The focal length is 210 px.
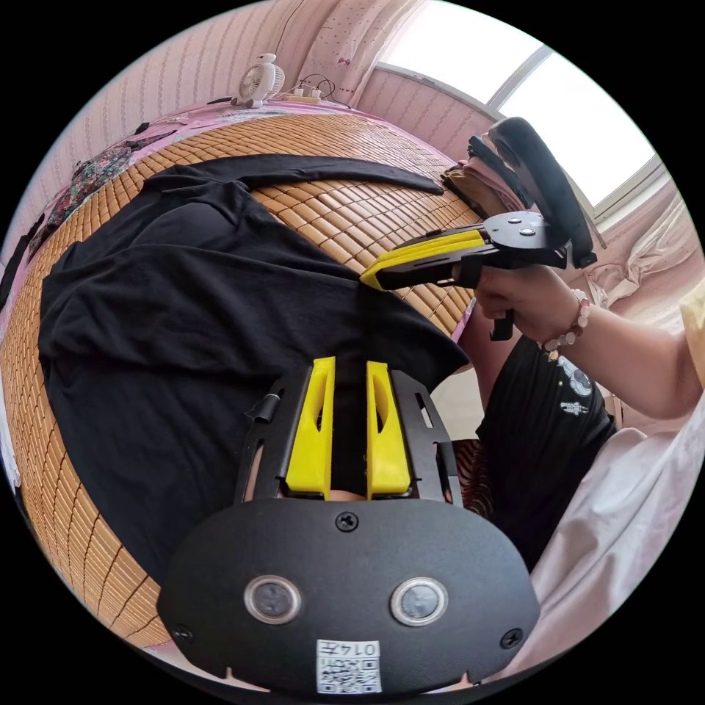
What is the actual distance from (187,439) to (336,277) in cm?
19.7

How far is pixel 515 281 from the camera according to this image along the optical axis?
0.109 m

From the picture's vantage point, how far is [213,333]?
143mm

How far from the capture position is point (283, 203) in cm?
21.6

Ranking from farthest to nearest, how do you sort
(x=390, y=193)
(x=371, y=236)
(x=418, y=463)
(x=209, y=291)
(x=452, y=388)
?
(x=452, y=388), (x=390, y=193), (x=371, y=236), (x=209, y=291), (x=418, y=463)

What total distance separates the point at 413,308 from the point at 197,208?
27.3cm

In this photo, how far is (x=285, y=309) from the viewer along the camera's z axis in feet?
0.554

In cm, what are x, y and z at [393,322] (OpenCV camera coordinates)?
(3.6, -3.4, 19.5)

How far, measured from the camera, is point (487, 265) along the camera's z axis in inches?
4.47

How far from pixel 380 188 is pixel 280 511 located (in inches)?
16.93

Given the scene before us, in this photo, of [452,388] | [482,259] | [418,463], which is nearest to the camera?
[418,463]

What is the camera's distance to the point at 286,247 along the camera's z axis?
7.50 inches

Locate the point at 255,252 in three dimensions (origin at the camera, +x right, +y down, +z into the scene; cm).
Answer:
(-10.1, -10.6, 17.6)

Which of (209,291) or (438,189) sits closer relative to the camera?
(209,291)

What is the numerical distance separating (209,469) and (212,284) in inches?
6.02

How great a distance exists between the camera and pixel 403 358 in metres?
0.194

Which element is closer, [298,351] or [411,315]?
[298,351]

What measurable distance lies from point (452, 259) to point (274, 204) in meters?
0.235

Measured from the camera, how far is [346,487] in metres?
0.146

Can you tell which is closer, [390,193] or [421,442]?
[421,442]

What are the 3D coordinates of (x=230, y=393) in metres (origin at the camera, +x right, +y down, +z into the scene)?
(-0.095, 0.026, 0.138)

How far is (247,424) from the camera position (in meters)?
0.138

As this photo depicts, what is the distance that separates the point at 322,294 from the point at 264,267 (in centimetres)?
6.2
